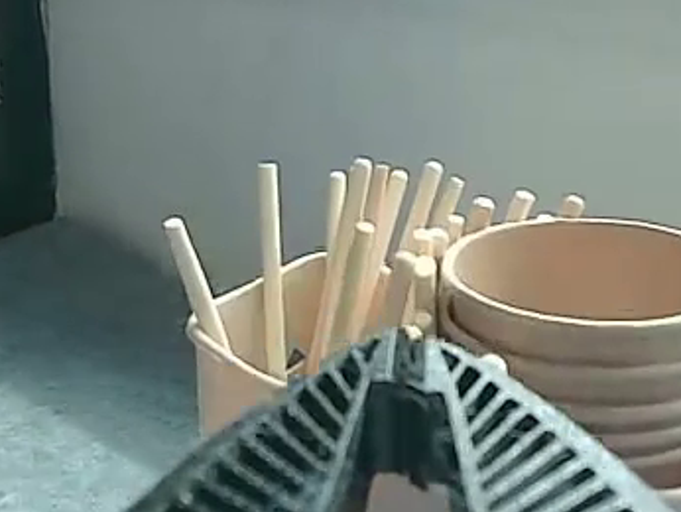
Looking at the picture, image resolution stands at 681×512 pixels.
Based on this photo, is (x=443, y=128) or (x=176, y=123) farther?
(x=176, y=123)

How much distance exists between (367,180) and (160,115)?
1.393 ft

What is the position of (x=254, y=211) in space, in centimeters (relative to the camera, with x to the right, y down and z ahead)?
(-5.9, -3.1, 63.5)

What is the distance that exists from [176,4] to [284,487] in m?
0.573

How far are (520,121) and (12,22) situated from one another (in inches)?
17.18

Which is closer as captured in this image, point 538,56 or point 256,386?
point 256,386

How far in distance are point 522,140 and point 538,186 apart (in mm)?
27

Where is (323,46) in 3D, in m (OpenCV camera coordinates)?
(-0.011, -0.130, 0.550)

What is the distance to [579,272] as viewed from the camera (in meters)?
0.244

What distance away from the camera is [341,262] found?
0.281 m

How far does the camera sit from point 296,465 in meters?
0.102

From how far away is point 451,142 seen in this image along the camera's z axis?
509mm

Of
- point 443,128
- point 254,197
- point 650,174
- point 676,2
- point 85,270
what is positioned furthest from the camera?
point 85,270

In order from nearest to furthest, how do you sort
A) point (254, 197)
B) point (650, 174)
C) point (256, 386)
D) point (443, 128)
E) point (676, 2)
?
point (256, 386) < point (676, 2) < point (650, 174) < point (443, 128) < point (254, 197)

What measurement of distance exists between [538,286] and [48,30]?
0.592 m

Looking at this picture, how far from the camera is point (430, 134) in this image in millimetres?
517

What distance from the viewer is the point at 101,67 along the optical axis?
0.699 meters

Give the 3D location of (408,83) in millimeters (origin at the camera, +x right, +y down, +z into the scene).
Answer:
(39, -101, 516)

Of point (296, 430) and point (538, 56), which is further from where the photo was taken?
point (538, 56)

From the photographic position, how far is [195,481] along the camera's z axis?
98 millimetres

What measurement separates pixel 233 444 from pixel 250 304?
166 mm

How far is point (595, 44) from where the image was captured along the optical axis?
1.413 feet

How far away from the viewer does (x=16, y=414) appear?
20.38 inches
